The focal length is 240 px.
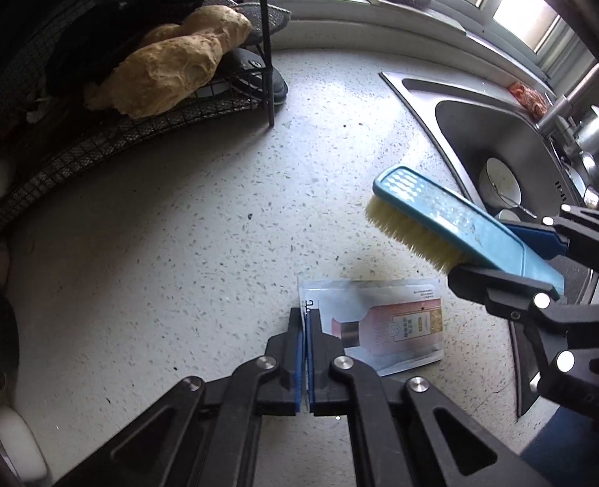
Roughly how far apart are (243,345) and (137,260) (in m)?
0.08

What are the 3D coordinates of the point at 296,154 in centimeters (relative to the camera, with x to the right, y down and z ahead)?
(-0.2, -6.2, 16.0)

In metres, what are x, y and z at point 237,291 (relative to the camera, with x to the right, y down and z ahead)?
(-0.034, 0.026, 0.126)

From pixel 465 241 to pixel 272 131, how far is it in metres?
0.15

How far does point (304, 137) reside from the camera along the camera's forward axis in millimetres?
166

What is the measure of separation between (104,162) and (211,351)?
0.17 metres

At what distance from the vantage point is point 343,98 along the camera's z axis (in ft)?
0.62

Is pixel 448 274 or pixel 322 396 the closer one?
pixel 322 396

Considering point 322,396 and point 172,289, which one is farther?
point 172,289

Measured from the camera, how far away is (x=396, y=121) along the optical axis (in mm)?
186

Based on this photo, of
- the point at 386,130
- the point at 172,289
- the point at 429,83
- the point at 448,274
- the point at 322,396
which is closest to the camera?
the point at 322,396

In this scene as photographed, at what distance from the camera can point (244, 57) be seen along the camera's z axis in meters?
0.14

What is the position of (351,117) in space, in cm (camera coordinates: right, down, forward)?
(4.3, -10.6, 18.0)

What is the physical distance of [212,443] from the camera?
40mm

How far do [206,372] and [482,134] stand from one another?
0.51 m

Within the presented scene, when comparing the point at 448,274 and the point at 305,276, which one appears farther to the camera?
the point at 305,276

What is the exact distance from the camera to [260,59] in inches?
6.18

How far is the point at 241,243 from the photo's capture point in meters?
0.14

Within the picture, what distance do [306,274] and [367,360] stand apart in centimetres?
6.0

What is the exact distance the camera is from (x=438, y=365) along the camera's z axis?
0.396 ft

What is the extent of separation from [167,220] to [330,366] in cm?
12.5

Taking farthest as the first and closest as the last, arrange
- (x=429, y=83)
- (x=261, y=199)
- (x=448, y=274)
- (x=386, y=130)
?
(x=429, y=83)
(x=386, y=130)
(x=261, y=199)
(x=448, y=274)

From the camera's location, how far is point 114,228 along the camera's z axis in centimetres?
13.0
